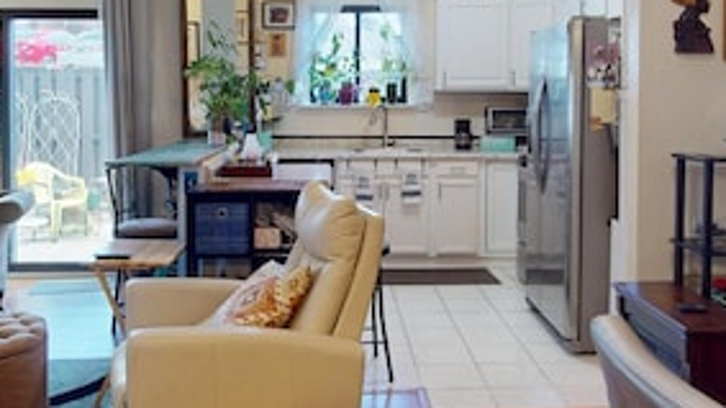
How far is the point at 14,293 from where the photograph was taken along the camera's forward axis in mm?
5667

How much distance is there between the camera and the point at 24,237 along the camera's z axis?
628 cm

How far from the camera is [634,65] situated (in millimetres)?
3343

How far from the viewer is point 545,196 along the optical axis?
184 inches

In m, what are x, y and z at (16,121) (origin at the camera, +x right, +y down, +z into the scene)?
(-2.69, -0.65, 6.05)

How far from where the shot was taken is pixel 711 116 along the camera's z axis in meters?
3.32

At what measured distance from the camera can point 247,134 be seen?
553 centimetres

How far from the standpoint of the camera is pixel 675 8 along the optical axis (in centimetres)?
322

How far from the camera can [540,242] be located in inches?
189

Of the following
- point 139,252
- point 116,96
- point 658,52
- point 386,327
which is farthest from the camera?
point 116,96

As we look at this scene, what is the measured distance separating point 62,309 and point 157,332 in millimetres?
3014

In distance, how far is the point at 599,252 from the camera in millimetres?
4294

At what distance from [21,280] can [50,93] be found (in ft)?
4.70

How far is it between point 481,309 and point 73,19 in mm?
3778

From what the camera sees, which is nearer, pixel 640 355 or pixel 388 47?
pixel 640 355

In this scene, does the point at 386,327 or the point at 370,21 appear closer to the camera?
the point at 386,327

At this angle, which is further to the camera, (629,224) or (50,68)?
(50,68)

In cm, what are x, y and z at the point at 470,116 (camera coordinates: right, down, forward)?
(95, -78, 678)

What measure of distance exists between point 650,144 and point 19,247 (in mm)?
4945

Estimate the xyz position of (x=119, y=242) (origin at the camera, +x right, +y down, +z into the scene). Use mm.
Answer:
(-1333, 195, 4345)

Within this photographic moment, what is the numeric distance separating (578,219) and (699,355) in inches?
59.4

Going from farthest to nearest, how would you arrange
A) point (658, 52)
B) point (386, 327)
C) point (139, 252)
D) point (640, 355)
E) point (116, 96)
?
point (116, 96) > point (386, 327) > point (139, 252) > point (658, 52) > point (640, 355)

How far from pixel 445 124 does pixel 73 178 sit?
10.1 feet
